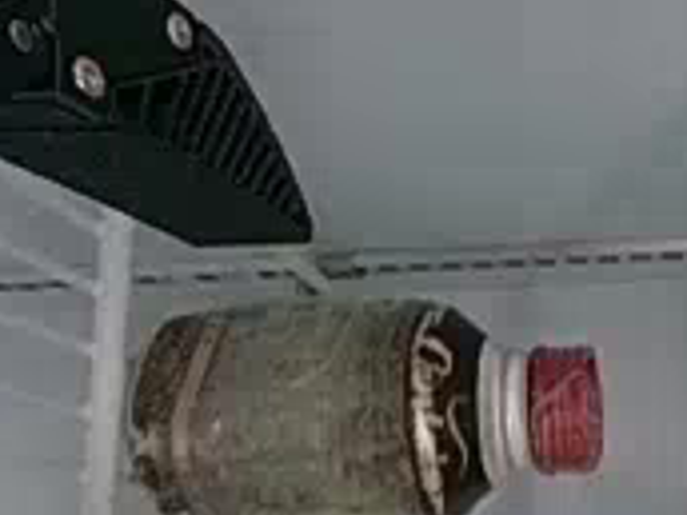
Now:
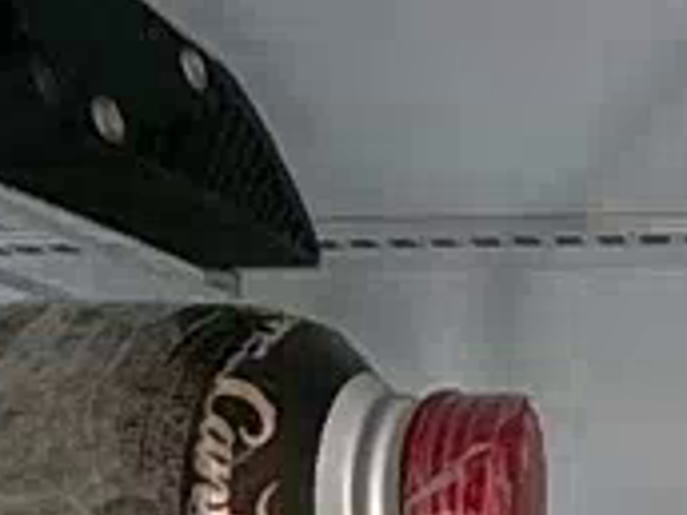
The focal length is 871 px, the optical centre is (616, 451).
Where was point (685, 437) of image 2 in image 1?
[665, 407]
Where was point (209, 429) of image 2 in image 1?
[417, 364]
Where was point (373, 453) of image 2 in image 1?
[508, 376]
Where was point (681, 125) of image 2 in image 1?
[667, 175]
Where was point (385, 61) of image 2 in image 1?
[478, 137]
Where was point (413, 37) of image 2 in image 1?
[501, 122]
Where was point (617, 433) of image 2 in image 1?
[613, 406]
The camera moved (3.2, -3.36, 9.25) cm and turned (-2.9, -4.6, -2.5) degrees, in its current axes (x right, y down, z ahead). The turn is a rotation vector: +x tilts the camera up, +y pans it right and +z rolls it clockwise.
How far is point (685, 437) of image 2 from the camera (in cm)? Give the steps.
Same point in image 1: (665, 407)
Lens distortion: small
With the camera's turn undone = (665, 407) rotated by (2.9, 4.6, 2.5) degrees = (739, 366)
Parallax in y = 366 - 437 = -71 px
Pixels from centre = 366 - 451 = -85 px
Depth = (focal length * move down - pixels from centre * move ahead) / parallax = (871 * (-3.36) - (-85) * 9.25) / (-71) = (-2926.56 - (-786.25)) / (-71) = -2140.31 / (-71) = 30.1 cm
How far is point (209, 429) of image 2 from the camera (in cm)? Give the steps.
Same point in image 1: (417, 364)
Lens distortion: small
With the camera's turn undone = (417, 364) rotated by (2.9, 4.6, 2.5) degrees = (493, 314)
Parallax in x = 493 - 209 = 284 px
Pixels from centre = 493 - 616 = -123 px
Depth = (focal length * move right - pixels from centre * move ahead) / parallax = (871 * 3.2 - (-123) * 9.25) / 284 = (2787.2 - (-1137.75)) / 284 = 3924.95 / 284 = 13.8 cm
